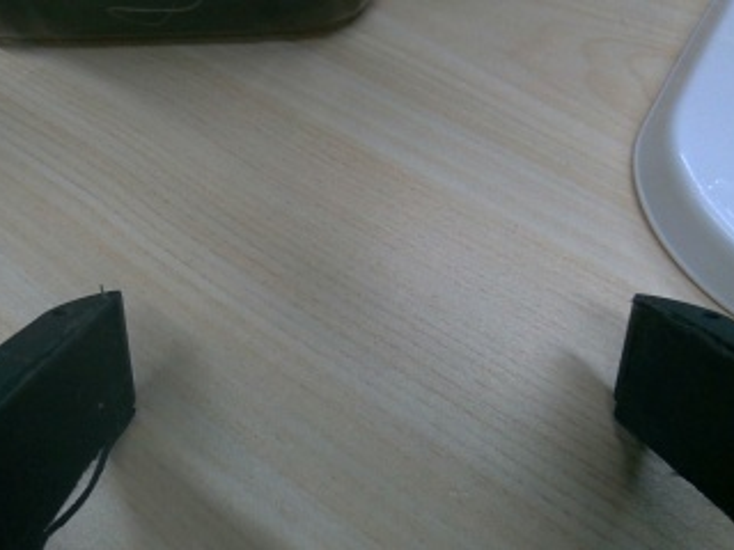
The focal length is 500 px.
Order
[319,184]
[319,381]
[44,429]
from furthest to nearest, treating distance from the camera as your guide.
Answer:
1. [319,184]
2. [319,381]
3. [44,429]

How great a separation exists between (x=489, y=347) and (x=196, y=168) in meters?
0.08

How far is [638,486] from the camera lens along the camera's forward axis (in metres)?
0.09

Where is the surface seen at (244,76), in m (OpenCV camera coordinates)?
(-0.034, -0.055, 0.134)

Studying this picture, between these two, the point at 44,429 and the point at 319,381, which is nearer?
the point at 44,429

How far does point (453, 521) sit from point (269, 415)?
0.04 m

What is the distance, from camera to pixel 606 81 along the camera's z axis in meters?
0.14

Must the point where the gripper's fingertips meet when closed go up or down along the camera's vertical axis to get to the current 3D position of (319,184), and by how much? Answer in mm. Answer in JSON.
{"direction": "up", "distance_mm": 28}

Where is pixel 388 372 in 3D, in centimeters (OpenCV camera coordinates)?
(0.4, 1.9, 10.0)

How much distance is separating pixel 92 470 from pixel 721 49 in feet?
0.58

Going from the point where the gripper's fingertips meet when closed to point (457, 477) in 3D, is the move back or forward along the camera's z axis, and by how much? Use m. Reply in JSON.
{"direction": "back", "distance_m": 0.020}

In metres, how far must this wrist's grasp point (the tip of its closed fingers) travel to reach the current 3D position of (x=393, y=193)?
0.03

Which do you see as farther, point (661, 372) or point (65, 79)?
point (65, 79)

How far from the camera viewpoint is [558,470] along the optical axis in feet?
0.31

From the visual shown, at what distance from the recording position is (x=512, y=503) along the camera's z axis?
92mm

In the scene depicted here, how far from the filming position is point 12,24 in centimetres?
12.7

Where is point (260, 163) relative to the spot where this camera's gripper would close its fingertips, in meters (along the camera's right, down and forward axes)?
(-0.026, -0.034, 0.009)

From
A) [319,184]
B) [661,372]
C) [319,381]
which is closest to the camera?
[661,372]

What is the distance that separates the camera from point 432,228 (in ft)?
0.38

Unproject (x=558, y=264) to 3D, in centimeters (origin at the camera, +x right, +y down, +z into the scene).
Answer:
(4.2, -0.2, 11.4)

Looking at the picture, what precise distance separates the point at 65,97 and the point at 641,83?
0.16 meters

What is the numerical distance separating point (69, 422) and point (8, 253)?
68 mm

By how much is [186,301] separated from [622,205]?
0.338 feet

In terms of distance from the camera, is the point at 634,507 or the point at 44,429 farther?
the point at 634,507

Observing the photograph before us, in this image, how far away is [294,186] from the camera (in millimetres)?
119

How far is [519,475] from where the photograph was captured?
94mm

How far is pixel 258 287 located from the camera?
10.7 cm
